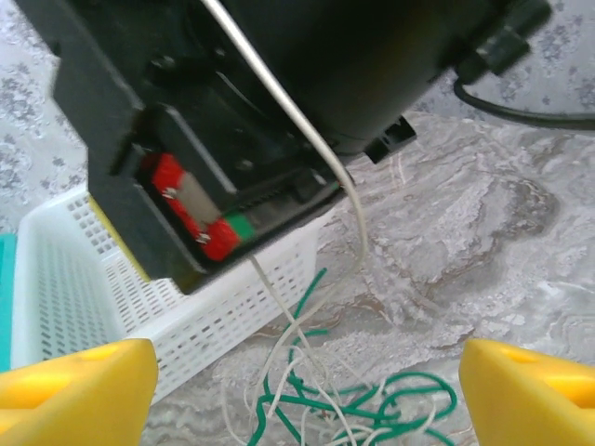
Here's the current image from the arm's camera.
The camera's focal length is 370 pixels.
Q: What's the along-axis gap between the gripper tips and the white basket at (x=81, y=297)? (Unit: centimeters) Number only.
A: 24.7
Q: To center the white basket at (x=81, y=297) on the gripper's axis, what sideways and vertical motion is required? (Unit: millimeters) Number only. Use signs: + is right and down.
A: [-243, 170]
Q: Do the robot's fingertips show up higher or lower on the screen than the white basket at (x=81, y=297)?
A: lower
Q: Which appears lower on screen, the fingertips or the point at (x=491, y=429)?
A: the point at (x=491, y=429)
